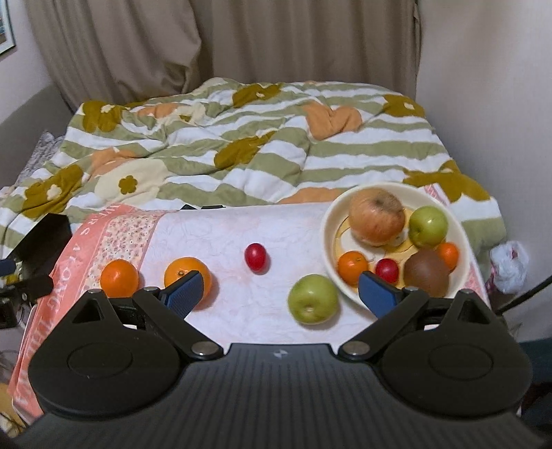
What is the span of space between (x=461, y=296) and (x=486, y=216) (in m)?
0.538

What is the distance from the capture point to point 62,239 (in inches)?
25.13

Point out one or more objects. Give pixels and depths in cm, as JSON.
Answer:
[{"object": "cream bowl", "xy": [331, 221], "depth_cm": 32.7}, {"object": "green apple", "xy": [313, 299], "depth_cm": 24.2}, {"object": "kiwi", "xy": [427, 273], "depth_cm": 24.5}, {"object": "small red fruit", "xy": [256, 256], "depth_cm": 30.7}, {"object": "large apple", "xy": [377, 217], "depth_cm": 27.6}]

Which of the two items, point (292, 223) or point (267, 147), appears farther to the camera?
point (267, 147)

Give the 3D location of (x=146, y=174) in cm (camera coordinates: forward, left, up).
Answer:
(75.0, 42.7, 12.1)

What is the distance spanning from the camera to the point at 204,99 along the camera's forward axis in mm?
1098

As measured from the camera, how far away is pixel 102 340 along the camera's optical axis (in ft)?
0.164

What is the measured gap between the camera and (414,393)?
0.037 metres

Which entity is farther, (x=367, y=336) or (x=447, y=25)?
(x=447, y=25)

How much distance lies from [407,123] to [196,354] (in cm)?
99.3

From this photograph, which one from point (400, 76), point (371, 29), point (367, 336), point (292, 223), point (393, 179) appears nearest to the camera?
point (367, 336)

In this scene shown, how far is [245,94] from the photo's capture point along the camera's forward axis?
1.088m

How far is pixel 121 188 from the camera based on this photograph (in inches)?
28.42

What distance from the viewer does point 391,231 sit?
0.908ft

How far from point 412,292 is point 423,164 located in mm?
740

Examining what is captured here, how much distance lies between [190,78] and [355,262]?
1.309 metres

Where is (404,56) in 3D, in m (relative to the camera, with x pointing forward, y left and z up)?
(1.054, -0.657, 0.817)

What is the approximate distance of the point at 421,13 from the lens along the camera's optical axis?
0.809 m
